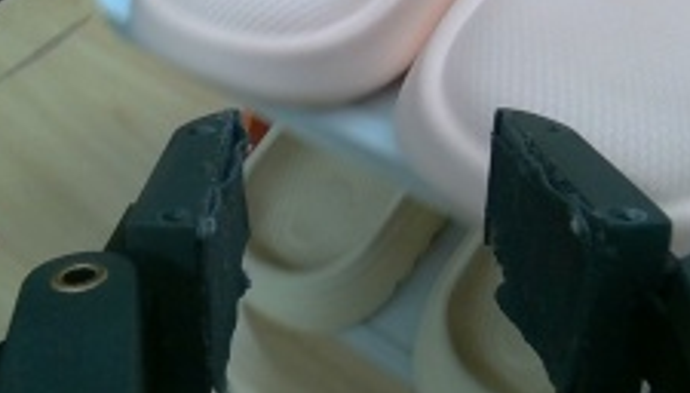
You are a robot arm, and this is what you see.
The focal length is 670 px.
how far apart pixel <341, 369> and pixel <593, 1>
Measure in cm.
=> 19.9 centimeters
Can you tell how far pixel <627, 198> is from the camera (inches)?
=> 3.1 inches
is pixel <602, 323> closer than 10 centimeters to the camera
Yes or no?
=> Yes
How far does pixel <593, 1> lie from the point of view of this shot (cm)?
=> 19.6 centimeters
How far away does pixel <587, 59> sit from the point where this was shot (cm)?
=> 18.5 centimeters
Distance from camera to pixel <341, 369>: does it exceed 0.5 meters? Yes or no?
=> No
